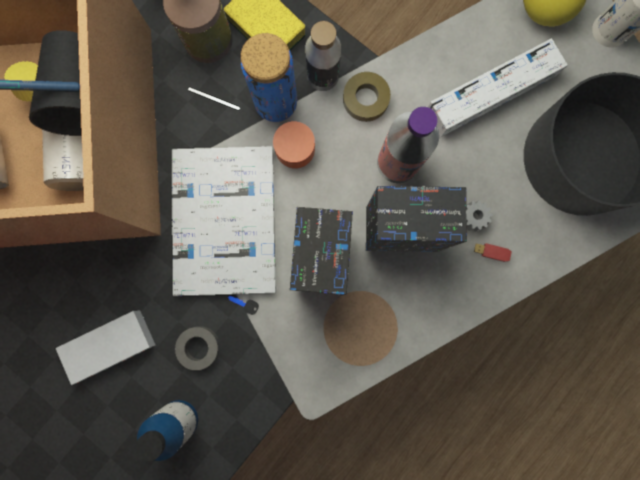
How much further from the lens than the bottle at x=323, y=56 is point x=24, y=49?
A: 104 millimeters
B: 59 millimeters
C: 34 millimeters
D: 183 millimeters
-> A
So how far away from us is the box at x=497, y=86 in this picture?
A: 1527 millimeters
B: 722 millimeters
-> B
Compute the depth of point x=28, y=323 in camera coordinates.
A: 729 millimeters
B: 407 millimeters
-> A
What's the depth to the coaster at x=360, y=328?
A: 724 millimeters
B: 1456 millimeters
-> A
